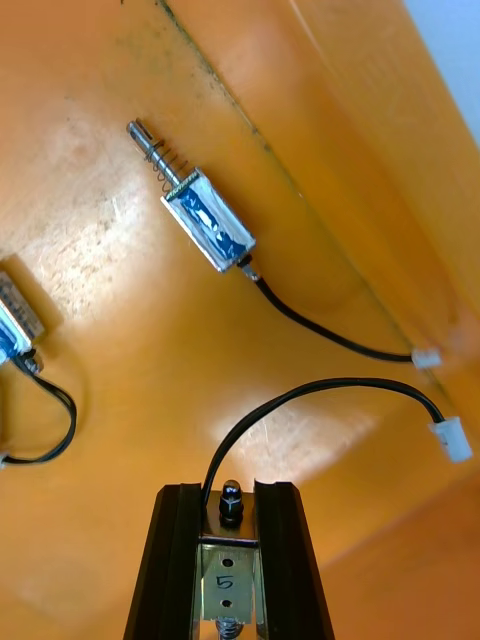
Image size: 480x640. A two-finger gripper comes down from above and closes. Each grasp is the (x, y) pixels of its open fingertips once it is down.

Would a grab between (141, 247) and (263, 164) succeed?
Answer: Yes

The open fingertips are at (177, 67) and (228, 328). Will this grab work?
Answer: Yes

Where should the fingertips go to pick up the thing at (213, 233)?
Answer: [[153, 239], [244, 165]]

